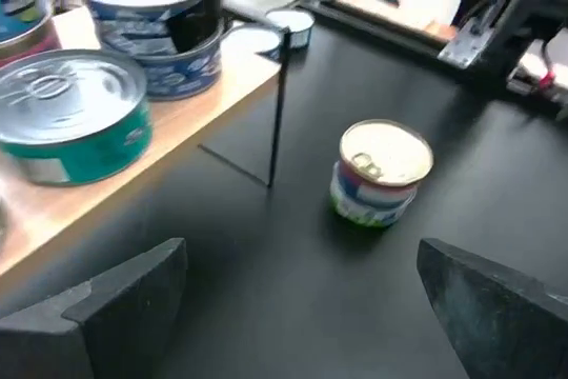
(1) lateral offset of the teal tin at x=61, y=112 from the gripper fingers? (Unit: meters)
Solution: Left: 0.121 meters
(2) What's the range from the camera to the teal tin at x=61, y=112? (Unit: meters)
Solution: 0.176 meters
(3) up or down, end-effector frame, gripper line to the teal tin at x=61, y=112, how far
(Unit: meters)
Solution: Up: 0.035 meters
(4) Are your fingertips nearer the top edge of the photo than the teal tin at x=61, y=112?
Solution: No
